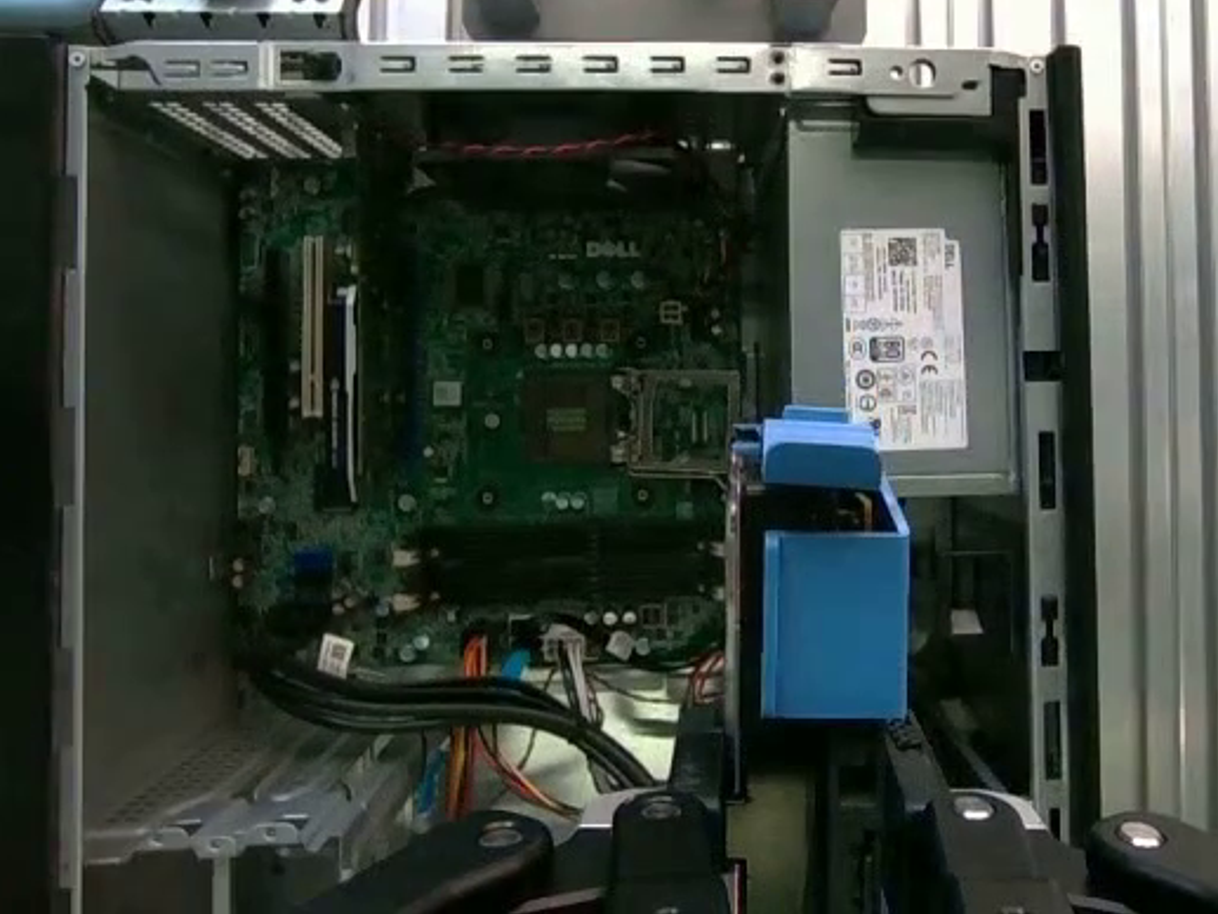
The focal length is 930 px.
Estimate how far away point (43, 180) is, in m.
0.296
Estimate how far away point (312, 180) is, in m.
0.451
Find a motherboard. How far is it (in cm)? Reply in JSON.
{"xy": [493, 387], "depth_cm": 45.5}
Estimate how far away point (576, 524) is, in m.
0.455
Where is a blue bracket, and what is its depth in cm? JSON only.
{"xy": [832, 585], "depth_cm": 12.8}
